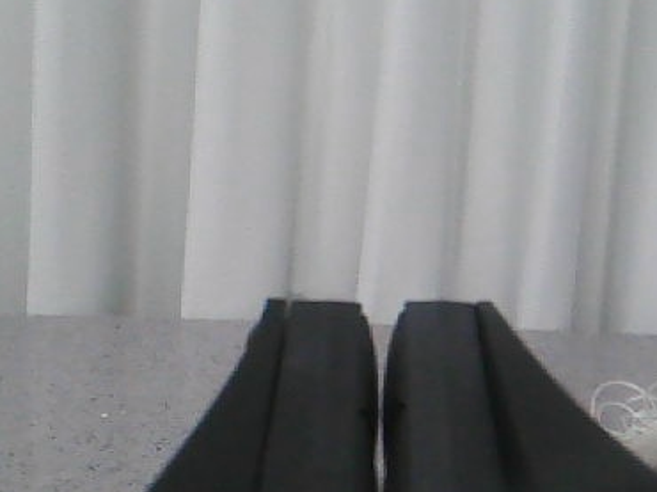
The scene depth at the surface at (631, 286) is 77.9 cm.
Seen from the camera, the surface at (249, 189) lies at a depth of 73.4 cm.
Measured from the camera, the surface at (22, 105) is 72.2 cm away.
By my estimate, the surface at (0, 329) is 74.9 cm from the camera.
The distance between the camera and the surface at (419, 450) comes out to 8.8 cm.
The actual distance between the surface at (631, 286) and the surface at (419, 450) is close to 74.0 cm.
distance from the surface at (249, 189) to the surface at (419, 233) is roughly 15.0 cm
As the crow flies, the surface at (0, 329) to the surface at (421, 196) is 36.4 cm.
